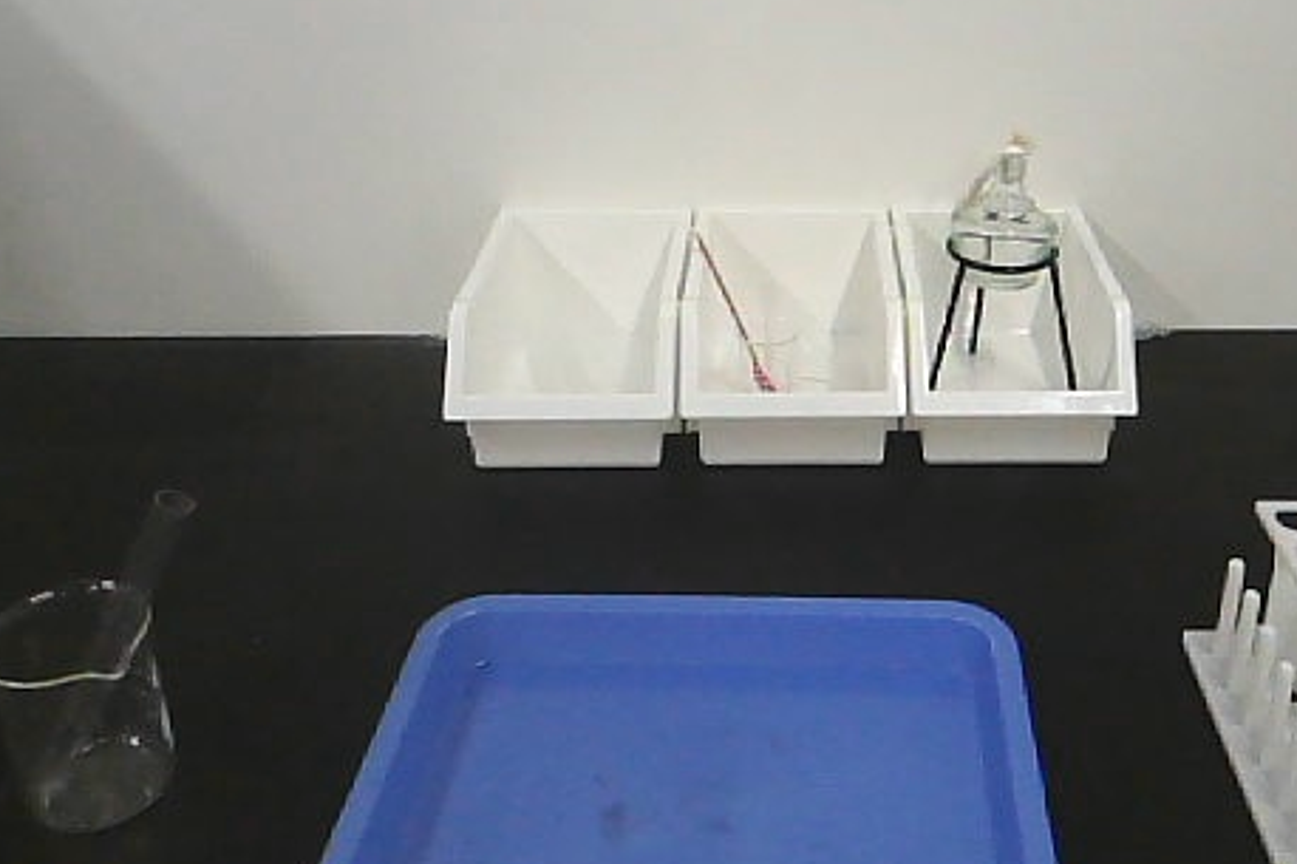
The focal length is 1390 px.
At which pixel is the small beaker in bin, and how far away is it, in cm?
(760, 358), 107.1 cm
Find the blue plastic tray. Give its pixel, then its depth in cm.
(533, 766), 72.7 cm
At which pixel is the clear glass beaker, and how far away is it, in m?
(92, 729), 0.706 m
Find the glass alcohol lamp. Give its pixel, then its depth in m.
(995, 233), 1.027 m
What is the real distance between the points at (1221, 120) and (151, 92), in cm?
84.1
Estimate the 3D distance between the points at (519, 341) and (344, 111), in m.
0.226
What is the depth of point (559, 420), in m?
0.944
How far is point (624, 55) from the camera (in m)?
1.071
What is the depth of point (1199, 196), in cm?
111.9
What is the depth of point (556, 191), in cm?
111.7
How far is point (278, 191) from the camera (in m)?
1.123
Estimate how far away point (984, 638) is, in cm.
78.2
